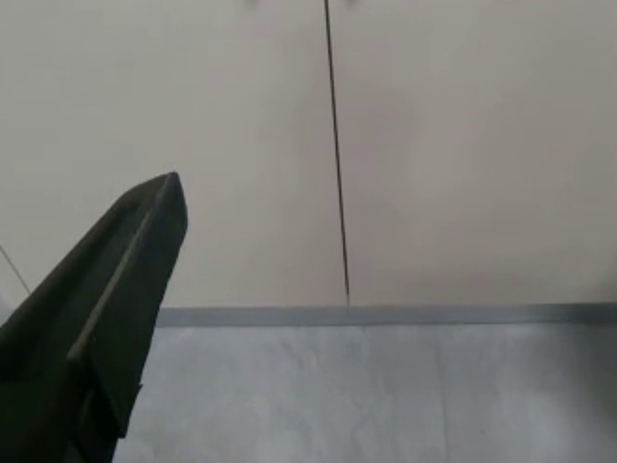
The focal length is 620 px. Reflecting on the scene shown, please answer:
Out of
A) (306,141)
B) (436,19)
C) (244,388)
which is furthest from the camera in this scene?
(244,388)

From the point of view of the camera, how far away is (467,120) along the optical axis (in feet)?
1.910

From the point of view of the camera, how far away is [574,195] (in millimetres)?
644

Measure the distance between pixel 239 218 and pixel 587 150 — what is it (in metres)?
0.381

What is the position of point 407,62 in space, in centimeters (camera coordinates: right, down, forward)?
(9.0, -15.2, 54.1)

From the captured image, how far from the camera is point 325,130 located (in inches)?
23.61

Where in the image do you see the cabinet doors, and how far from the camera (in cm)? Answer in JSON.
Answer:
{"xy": [336, 44], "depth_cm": 53.3}

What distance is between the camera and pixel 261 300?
2.612 feet

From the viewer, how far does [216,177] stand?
0.651 meters

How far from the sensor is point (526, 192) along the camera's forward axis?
2.111 ft

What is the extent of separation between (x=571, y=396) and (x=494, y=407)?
10.6cm

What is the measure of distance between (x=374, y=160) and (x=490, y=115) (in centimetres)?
12.5

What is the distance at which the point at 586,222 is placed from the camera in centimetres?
67.1

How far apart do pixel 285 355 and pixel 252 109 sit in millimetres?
404

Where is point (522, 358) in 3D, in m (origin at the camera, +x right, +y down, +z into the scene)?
(0.298, 0.178, 0.825)

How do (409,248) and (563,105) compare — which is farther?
(409,248)

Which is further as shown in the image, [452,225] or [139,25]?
[452,225]

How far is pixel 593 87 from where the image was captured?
1.790 ft
